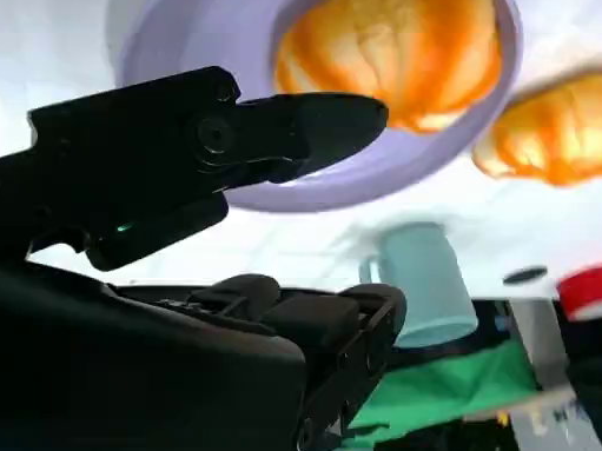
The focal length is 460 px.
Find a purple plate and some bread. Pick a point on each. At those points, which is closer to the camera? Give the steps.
Purple plate: pixel (176, 28), depth ≈ 20.0 cm
Bread: pixel (392, 38), depth ≈ 18.0 cm
Comparison: 18.0 < 20.0
Closer: bread
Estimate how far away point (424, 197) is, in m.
0.380
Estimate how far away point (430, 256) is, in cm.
40.9
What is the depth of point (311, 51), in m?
0.192
